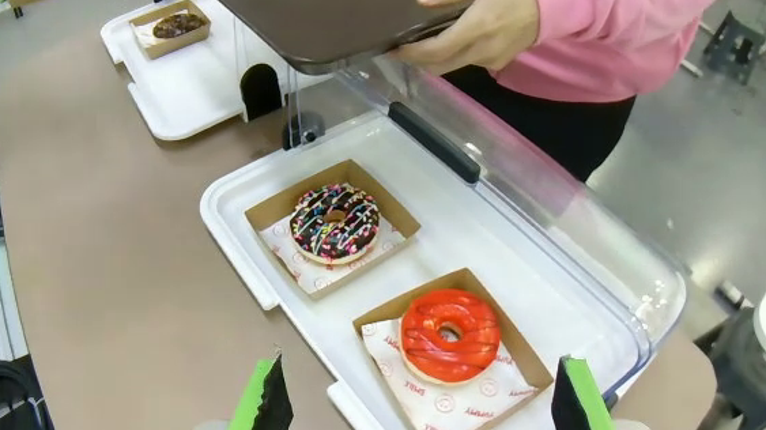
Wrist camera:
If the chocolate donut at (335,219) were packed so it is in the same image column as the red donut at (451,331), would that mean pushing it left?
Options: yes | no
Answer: no
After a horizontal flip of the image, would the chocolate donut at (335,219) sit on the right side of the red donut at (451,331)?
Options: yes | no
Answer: yes
